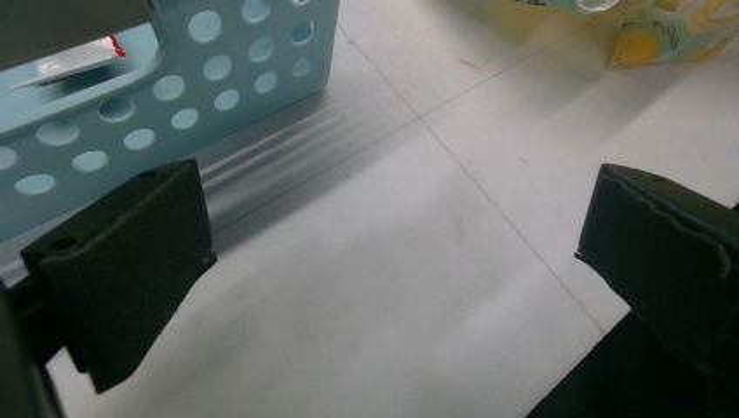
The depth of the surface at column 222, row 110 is 5 inches.
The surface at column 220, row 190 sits 5 inches from the camera.
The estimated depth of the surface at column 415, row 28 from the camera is 7 inches.
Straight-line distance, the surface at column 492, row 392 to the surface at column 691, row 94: 7 inches.
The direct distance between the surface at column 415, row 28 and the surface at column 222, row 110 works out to 4 inches.
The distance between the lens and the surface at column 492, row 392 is 5 inches.
